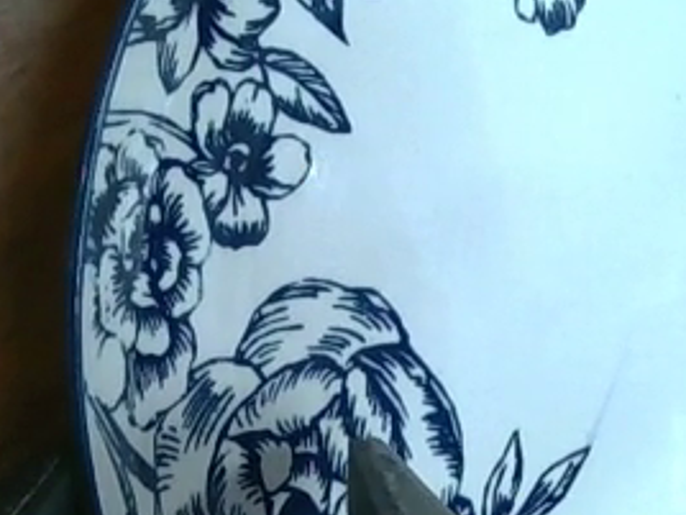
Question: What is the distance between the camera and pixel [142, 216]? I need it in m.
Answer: 0.132 m.

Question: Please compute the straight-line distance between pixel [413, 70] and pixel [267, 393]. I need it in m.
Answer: 0.058 m.

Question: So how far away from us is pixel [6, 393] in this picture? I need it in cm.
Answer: 14.2 cm.

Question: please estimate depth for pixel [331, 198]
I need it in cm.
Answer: 16.0 cm.

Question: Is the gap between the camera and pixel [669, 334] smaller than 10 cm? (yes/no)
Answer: No.

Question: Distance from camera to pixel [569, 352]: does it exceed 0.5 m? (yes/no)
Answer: No.

